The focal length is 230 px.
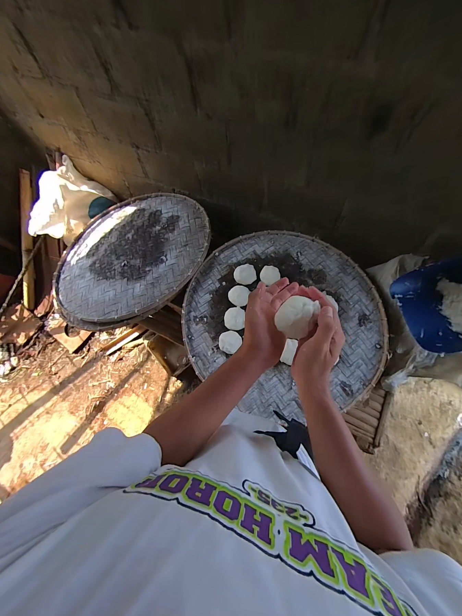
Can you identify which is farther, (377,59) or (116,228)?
(116,228)

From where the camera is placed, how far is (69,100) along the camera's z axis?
931 mm

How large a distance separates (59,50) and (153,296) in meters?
0.874

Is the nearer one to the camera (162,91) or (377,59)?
(377,59)

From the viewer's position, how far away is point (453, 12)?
426 millimetres

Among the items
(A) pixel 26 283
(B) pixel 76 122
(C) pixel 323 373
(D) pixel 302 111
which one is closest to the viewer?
(C) pixel 323 373

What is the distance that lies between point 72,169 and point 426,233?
171.7 cm

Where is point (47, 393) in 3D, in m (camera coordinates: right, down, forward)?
(-1.130, 0.524, 1.405)

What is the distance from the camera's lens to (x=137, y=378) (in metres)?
1.411

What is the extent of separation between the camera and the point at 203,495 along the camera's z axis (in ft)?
0.657

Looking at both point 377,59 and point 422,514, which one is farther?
point 422,514

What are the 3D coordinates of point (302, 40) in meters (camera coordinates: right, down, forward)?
(0.168, -0.631, 0.538)

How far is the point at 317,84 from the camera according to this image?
59.8cm

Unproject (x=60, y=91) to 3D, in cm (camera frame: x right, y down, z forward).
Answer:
(-67.7, -85.9, 90.5)

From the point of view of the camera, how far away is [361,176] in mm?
751

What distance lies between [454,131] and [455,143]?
3.7 cm

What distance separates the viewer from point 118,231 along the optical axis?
1.042 meters

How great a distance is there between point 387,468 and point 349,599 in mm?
1454

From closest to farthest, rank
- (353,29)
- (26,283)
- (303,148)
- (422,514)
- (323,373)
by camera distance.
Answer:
(323,373)
(353,29)
(303,148)
(422,514)
(26,283)

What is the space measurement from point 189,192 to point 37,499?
3.963 feet

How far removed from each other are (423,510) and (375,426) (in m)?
0.855

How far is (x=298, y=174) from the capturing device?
833 mm

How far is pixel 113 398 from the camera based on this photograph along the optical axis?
4.516 ft
